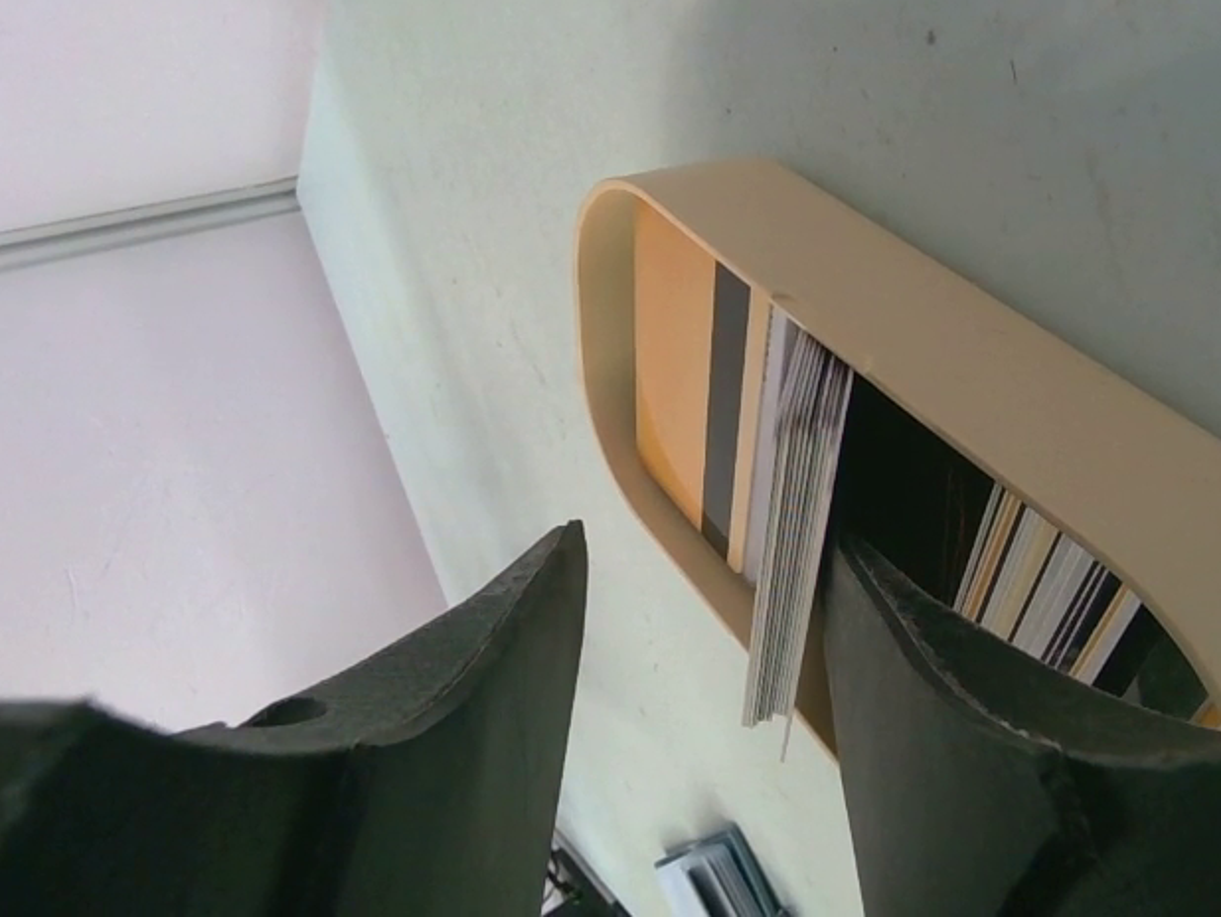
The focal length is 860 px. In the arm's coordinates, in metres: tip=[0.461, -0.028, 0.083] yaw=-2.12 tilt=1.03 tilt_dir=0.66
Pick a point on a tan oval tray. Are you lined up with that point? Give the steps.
Tan oval tray: at (1052, 423)
Spot straight below the gripper: (977, 425)
Gap right in the image: about 0.034 m
Gap up in the image: about 0.028 m
Image right, in the arm's axes = (cos(yaw), sin(yaw)) = (cos(-2.12), sin(-2.12)) = (-0.522, -0.853)
Image up, in the arm's axes = (-sin(yaw), cos(yaw)) = (0.853, -0.522)
Move = gap right * image right + gap up * image up = 0.034 * (-0.522, -0.853) + 0.028 * (0.853, -0.522) = (0.006, -0.044) m
Goal = tip + move = (0.461, -0.028) + (0.006, -0.044) = (0.467, -0.072) m
Length of the move = sqrt(0.006^2 + (-0.044)^2) = 0.044 m
Lined up (within 0.02 m)? 0.044 >= 0.02, so no
